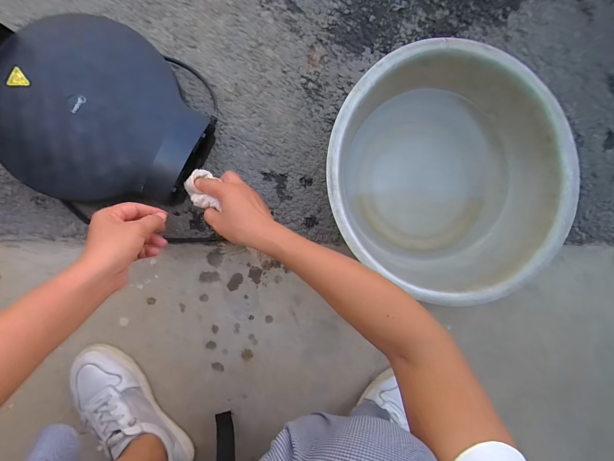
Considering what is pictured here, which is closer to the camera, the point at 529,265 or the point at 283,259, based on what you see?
the point at 283,259

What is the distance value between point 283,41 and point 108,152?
1.045 ft

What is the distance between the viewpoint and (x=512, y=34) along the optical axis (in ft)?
1.67

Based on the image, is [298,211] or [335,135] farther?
[298,211]

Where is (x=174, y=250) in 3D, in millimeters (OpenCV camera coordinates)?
(-213, 32, 470)

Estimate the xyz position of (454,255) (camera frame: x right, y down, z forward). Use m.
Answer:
(0.234, 0.040, 0.463)

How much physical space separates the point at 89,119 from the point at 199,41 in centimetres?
21.1

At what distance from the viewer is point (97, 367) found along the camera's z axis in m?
0.42

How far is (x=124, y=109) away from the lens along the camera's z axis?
39.1 centimetres

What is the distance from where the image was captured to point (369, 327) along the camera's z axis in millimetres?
303

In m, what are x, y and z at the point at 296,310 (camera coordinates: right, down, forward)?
(-0.017, 0.135, 0.492)

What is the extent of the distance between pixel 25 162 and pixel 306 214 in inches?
15.25

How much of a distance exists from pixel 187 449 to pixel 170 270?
0.924ft

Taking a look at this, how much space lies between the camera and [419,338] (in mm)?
272

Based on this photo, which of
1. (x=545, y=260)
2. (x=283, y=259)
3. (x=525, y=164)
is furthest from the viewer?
(x=525, y=164)

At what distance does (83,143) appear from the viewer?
0.39 meters

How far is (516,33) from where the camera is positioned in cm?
50.8

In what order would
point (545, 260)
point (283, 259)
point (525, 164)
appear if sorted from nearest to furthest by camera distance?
point (283, 259)
point (545, 260)
point (525, 164)

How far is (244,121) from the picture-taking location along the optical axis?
478mm

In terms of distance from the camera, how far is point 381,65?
0.39 metres

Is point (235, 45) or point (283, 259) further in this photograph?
point (235, 45)

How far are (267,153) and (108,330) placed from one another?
1.234ft

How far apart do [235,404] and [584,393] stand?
0.71 metres
